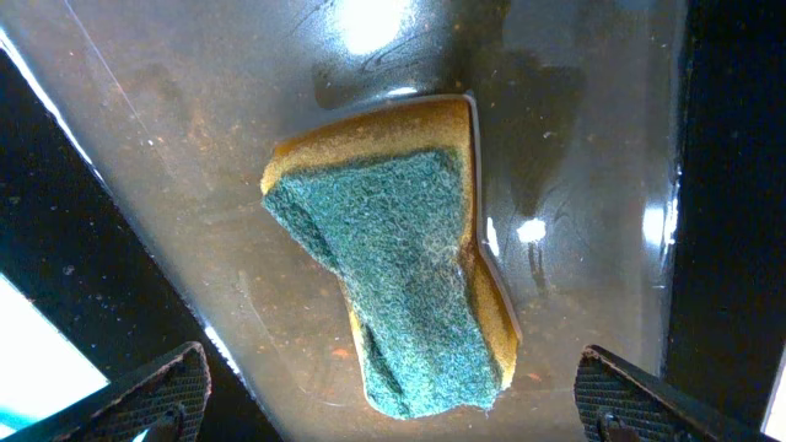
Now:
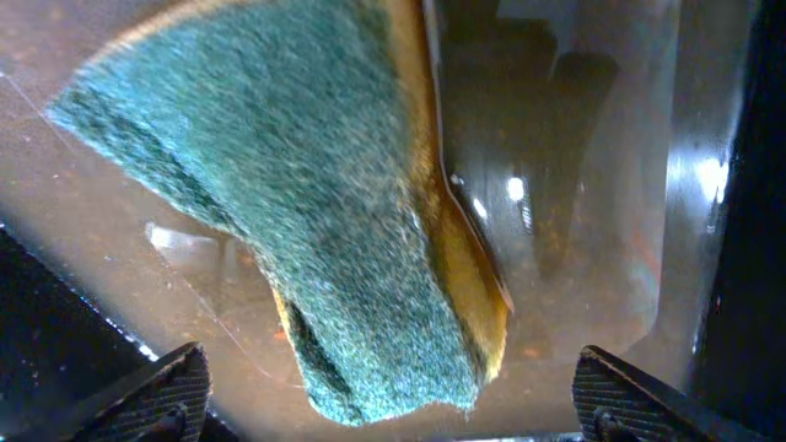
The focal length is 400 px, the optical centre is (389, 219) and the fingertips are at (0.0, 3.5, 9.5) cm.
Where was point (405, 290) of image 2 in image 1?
[449, 319]
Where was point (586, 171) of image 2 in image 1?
[576, 242]
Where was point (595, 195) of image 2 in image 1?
[583, 259]
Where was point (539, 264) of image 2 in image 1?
[542, 306]
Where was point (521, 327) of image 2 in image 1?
[527, 353]
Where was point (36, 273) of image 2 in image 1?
[168, 292]
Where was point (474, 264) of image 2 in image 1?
[495, 303]
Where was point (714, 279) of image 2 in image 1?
[668, 322]
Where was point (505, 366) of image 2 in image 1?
[514, 384]
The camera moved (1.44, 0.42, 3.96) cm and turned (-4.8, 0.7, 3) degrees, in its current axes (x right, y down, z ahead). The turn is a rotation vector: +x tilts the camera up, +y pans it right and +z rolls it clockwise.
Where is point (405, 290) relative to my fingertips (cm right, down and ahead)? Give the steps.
Same point in image 1: (449, 319)
Lens distortion: small
Without the rotation = (449, 319) rotated by (4.8, -0.7, -3) degrees = (447, 281)
Disparity in x = 447 - 405 = 42 px
Pixels from centre = 447 - 389 = 58 px
Depth = (focal length * move right - pixels from centre * move ahead) / disparity = (400 * 1.44 - 58 * 3.96) / 42 = (576 - 229.68) / 42 = 346.32 / 42 = 8.2 cm
Right of the camera = (x - centre x) * depth / focal length = (405 - 389) * 8.2 / 400 = 0.3 cm
Down from the camera = (y - centre y) * depth / focal length = (290 - 219) * 8.2 / 400 = 1.5 cm
From the fingertips = (right, down, depth) - fingertips = (0.3, 1.5, 8.2) - (0.0, 3.5, 9.5) = (0.3, -2.0, -1.3) cm
Between the fingers? no
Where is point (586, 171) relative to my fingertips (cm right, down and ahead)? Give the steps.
Same point in image 1: (576, 242)
Lens distortion: small
Without the rotation = (576, 242) rotated by (4.8, -0.7, -3) degrees = (570, 199)
Disparity in y = 199 - 171 = 28 px
Pixels from centre = 199 - 219 = -20 px
Depth = (focal length * move down - pixels from centre * move ahead) / disparity = (400 * 0.42 - (-20) * 3.96) / 28 = (168 - (-79.2)) / 28 = 247.2 / 28 = 8.8 cm
Right of the camera = (x - centre x) * depth / focal length = (586 - 389) * 8.8 / 400 = 4.3 cm
Down from the camera = (y - centre y) * depth / focal length = (171 - 219) * 8.8 / 400 = -1.1 cm
From the fingertips = (right, down, depth) - fingertips = (4.3, -1.1, 8.8) - (0.0, 3.5, 9.5) = (4.3, -4.6, -0.7) cm
Between the fingers? no
